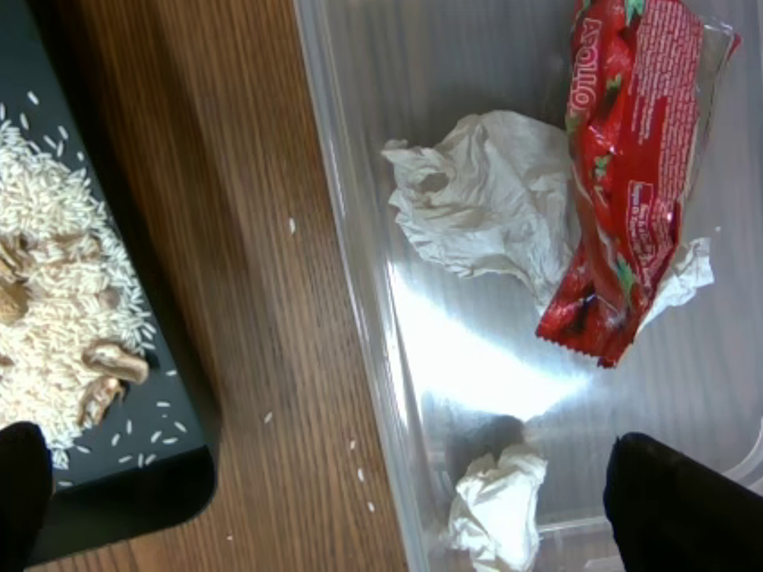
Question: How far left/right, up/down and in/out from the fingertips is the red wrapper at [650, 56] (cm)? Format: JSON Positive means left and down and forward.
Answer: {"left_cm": -10.7, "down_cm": -4.5, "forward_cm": 13.1}

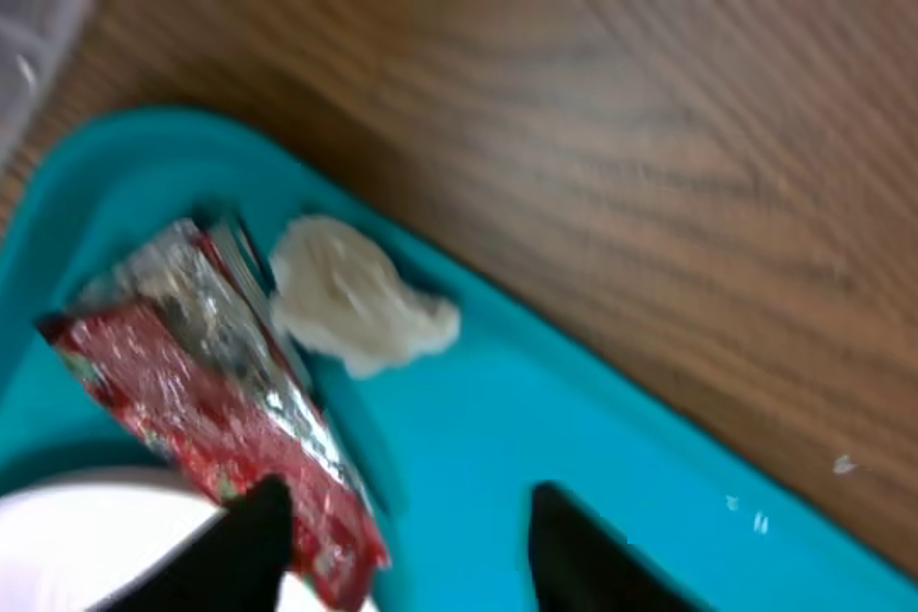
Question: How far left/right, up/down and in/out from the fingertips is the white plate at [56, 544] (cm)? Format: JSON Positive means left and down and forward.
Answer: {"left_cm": 13.4, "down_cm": 10.0, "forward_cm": 7.5}

